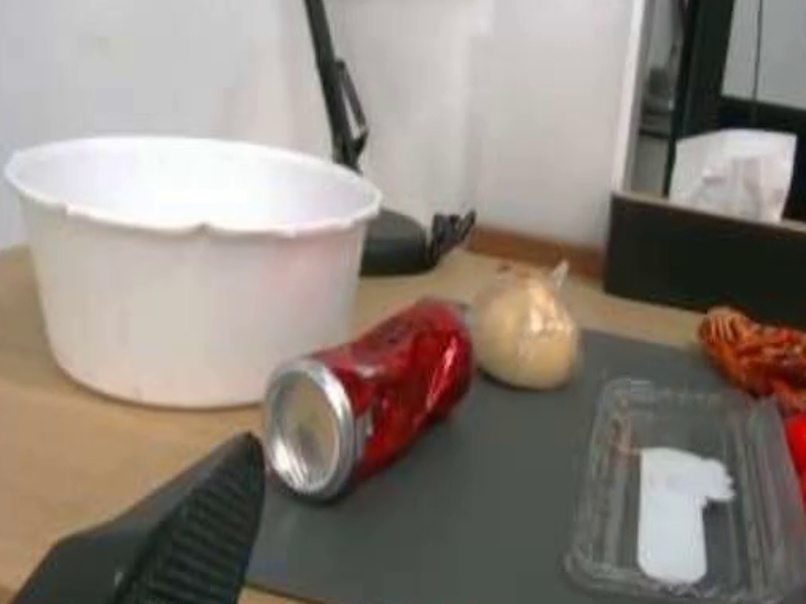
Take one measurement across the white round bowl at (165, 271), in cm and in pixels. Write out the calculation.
Actual size: about 18.5 cm
Edges: (34, 266), (356, 280)
Size in pixels = sqrt((356 - 34)^2 + (280 - 266)^2) = 322 px
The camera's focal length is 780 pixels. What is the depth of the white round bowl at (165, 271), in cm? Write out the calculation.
Distance from the camera = focal length * actual size / size in pixels = 780 * 18.5 / 322 = 44.8 cm
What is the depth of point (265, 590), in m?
0.336
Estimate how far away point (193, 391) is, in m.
0.459
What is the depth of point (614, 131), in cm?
83.9
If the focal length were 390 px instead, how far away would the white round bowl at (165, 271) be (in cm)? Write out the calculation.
Distance from the camera = focal length * actual size / size in pixels = 390 * 18.5 / 322 = 22.4 cm
